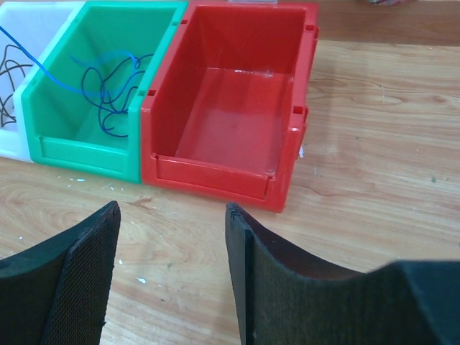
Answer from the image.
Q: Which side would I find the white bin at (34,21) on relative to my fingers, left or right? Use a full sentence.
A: To center on the white bin at (34,21), the arm must translate left.
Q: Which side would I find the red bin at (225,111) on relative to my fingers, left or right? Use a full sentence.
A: To center on the red bin at (225,111), the arm must translate right.
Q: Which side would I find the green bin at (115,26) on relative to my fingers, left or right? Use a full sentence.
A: To center on the green bin at (115,26), the arm must translate left.
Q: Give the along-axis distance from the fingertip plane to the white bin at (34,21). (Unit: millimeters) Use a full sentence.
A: The white bin at (34,21) lies ahead of the gripper tips, along the gripper axis, by 299 mm.
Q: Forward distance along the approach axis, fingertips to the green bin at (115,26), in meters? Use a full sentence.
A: Counting only the direction the gripper points, the green bin at (115,26) is ahead of the jaw tips by 0.264 m.
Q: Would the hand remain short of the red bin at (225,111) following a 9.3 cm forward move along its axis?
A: yes
